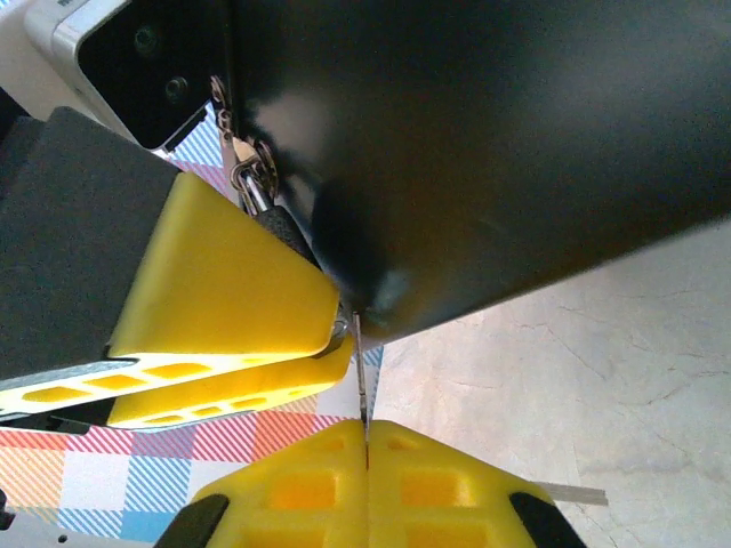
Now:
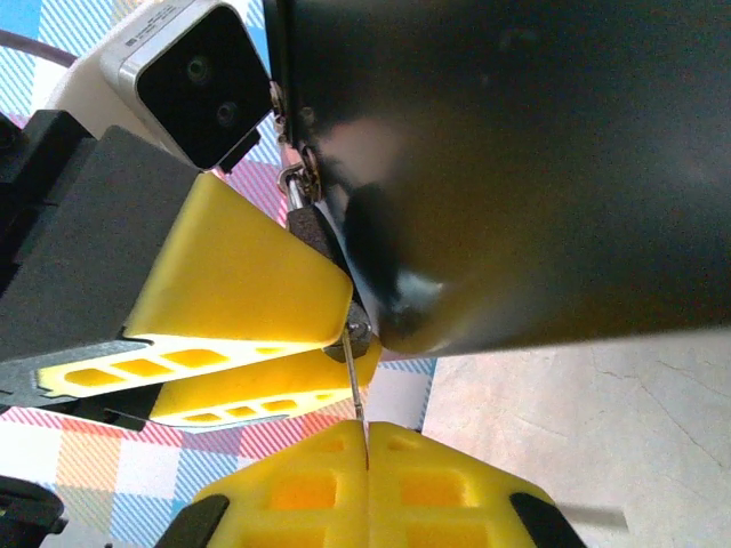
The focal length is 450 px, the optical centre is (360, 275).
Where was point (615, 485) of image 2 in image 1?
[532, 418]
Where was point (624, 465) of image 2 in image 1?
[538, 399]
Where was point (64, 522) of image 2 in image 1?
[10, 517]
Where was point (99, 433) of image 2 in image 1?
[41, 447]
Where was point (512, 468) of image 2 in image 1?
[452, 429]
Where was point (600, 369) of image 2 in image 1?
[517, 324]
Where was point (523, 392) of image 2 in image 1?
[458, 359]
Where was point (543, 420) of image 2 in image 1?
[475, 379]
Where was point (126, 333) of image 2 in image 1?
moved
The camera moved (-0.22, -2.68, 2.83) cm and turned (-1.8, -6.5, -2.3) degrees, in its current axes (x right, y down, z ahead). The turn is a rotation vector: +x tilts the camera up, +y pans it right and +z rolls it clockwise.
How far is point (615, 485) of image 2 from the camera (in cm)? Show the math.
In image 1: (532, 418)
Lens distortion: small
Without the rotation = (532, 418) rotated by (1.8, 6.5, 2.3) degrees = (585, 418)
Shift in y = 418 - 485 = -67 px
Pixels from centre = 418 - 275 = 143 px
Depth = (focal length * move down - pixels from centre * move ahead) / shift = (450 * (-2.68) - 143 * 2.83) / (-67) = (-1206 - 404.69) / (-67) = -1610.69 / (-67) = 24.0 cm
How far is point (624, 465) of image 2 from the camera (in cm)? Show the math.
In image 1: (538, 399)
Lens distortion: small
Without the rotation = (538, 399) rotated by (1.8, 6.5, 2.3) degrees = (593, 398)
Shift in y = 398 - 465 = -67 px
Pixels from centre = 398 - 275 = 123 px
Depth = (focal length * move down - pixels from centre * move ahead) / shift = (450 * (-2.68) - 123 * 2.83) / (-67) = (-1206 - 348.09) / (-67) = -1554.09 / (-67) = 23.2 cm
